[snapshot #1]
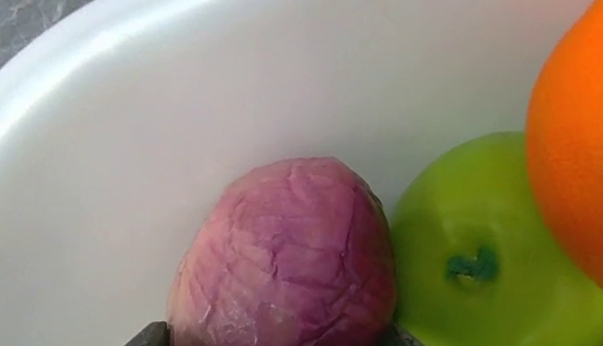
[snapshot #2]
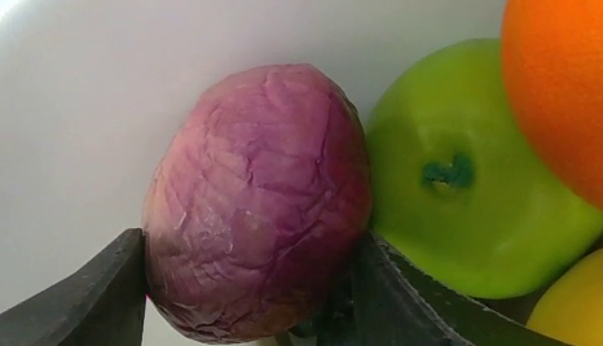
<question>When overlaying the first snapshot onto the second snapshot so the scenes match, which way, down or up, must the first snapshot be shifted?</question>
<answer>up</answer>
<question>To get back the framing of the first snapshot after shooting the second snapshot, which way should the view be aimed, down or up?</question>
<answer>up</answer>
